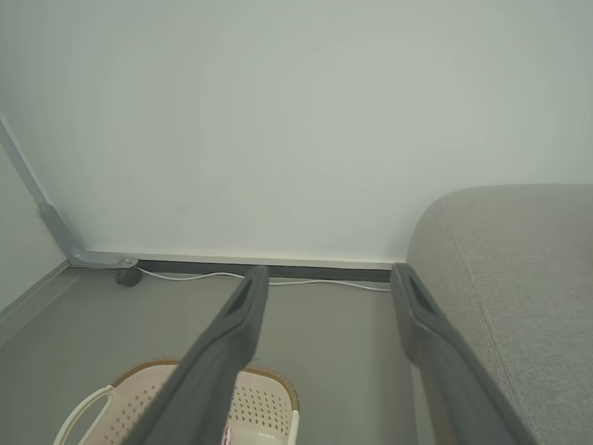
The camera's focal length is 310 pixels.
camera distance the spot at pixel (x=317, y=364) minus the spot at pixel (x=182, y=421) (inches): 22.0
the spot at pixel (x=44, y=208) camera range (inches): 34.0
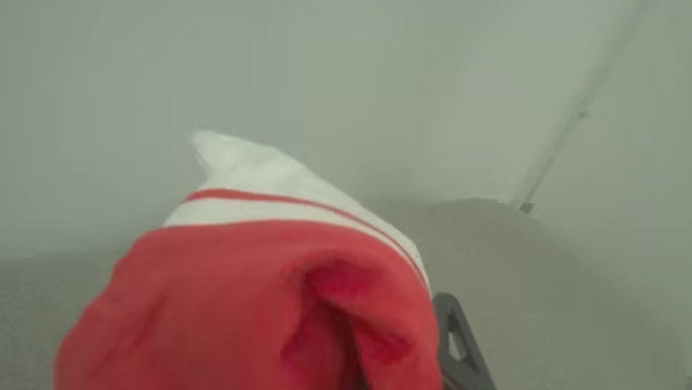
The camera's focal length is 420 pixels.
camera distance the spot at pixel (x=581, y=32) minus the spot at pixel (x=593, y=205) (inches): -8.7
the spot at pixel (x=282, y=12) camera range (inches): 19.8
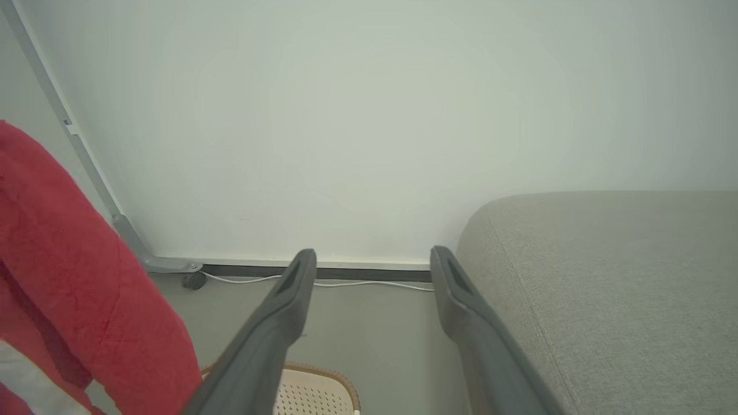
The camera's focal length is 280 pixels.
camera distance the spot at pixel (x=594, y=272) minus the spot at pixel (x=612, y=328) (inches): 2.2
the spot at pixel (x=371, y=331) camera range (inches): 27.6
